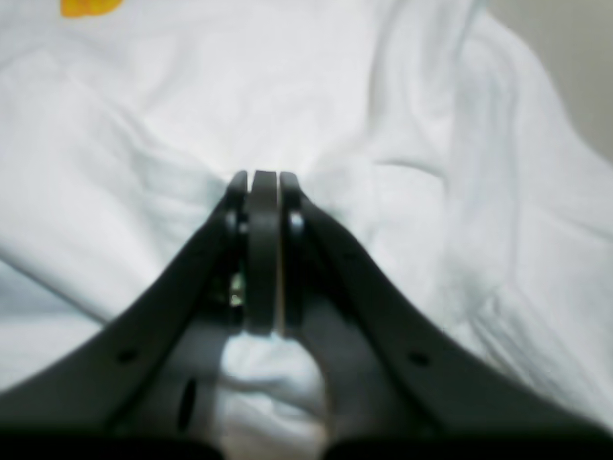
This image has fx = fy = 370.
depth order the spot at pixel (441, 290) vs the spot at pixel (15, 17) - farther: the spot at pixel (15, 17)
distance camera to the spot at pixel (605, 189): 0.154 m
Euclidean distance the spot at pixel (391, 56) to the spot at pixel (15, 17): 0.206 m
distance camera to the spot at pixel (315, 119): 0.163 m
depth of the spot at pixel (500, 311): 0.133 m
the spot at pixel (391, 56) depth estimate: 0.174 m
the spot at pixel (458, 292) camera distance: 0.135 m
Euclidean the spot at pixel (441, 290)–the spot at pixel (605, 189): 0.081 m
